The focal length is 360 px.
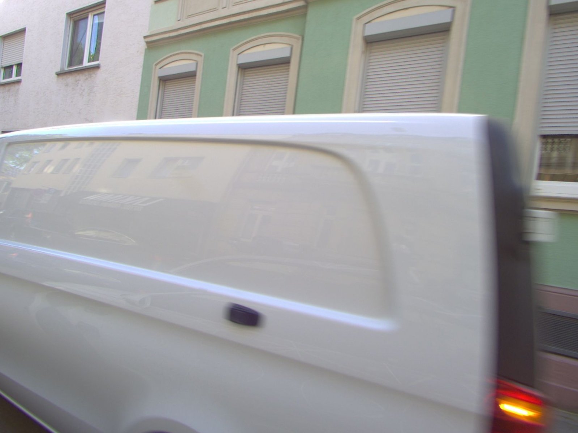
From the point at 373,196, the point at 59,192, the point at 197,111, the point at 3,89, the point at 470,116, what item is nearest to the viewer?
the point at 373,196

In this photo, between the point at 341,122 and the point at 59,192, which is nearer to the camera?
the point at 341,122

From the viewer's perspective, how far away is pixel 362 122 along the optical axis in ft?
4.21

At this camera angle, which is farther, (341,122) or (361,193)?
(341,122)

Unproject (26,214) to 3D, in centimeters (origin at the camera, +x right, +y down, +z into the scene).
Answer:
(-140, -1, 182)

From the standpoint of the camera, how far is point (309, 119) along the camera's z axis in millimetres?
1201

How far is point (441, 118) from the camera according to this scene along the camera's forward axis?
1136 mm

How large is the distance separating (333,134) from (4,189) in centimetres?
199

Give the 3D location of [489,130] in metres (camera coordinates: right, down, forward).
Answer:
(0.71, -0.29, 1.33)

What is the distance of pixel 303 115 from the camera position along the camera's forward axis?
3.92 ft

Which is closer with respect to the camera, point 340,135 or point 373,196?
point 373,196

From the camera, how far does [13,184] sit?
194cm

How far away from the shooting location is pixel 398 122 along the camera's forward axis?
1.19 m

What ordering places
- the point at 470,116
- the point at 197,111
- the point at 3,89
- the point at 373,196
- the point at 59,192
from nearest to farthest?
the point at 373,196
the point at 470,116
the point at 197,111
the point at 59,192
the point at 3,89

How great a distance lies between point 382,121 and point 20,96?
11560 mm

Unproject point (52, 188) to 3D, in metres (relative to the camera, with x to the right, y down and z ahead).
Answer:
(-1.21, -0.14, 1.75)

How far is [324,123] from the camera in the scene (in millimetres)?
1329

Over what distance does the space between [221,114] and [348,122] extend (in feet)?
1.49

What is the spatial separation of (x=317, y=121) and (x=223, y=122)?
0.39m

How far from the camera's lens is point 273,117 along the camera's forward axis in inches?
50.8

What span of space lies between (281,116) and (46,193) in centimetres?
135

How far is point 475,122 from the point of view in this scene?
44.6 inches

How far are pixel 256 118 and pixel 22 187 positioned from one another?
1493mm
